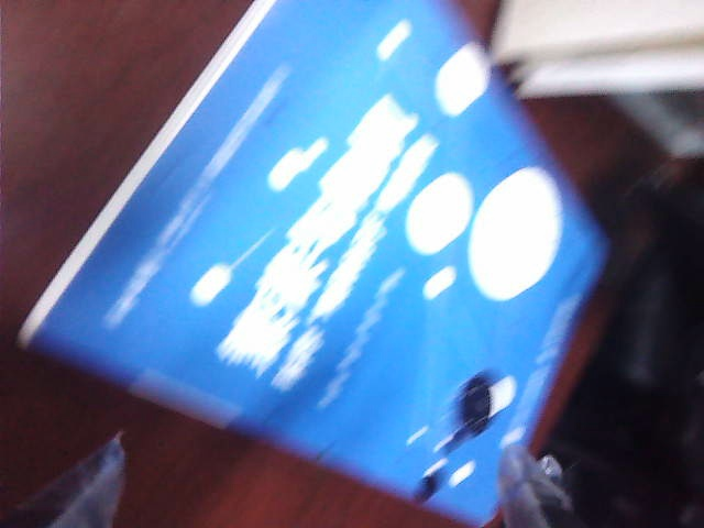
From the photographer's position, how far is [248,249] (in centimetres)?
17.1

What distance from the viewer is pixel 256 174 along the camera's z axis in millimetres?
170

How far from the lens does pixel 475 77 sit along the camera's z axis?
0.751ft

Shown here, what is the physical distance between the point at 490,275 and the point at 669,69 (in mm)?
115

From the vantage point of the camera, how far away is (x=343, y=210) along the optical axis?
193mm

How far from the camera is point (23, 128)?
0.129 metres

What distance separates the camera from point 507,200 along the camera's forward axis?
254mm

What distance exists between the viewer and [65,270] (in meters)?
0.139

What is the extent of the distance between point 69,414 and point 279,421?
2.76 inches

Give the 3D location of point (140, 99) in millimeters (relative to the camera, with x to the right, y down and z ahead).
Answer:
(-64, -48, 145)

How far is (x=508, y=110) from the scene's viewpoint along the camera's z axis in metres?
0.246

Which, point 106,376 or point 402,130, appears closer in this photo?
point 106,376

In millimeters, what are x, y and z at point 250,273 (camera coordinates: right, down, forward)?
(-38, 3, 172)

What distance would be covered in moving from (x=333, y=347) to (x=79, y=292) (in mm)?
92

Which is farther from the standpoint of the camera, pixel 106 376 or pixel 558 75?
pixel 558 75

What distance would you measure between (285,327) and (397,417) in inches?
3.00

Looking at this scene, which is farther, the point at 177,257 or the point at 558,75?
the point at 558,75

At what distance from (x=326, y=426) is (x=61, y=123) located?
13.9 centimetres

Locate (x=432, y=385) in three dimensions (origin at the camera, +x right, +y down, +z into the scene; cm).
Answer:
(3.4, 5.7, 23.7)

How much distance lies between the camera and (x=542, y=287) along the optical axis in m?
0.284

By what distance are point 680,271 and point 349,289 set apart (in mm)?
180
